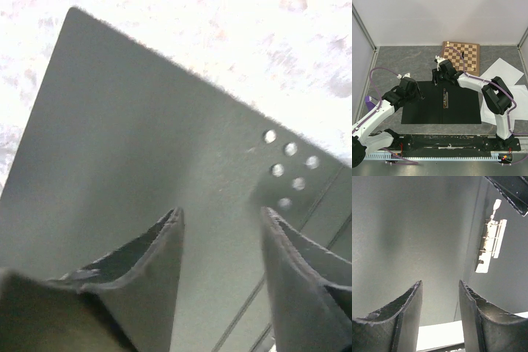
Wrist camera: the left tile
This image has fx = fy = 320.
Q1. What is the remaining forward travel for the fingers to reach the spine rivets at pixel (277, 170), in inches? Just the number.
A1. 1.8

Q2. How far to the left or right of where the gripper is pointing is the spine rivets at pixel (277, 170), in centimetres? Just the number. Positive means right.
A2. 3.4

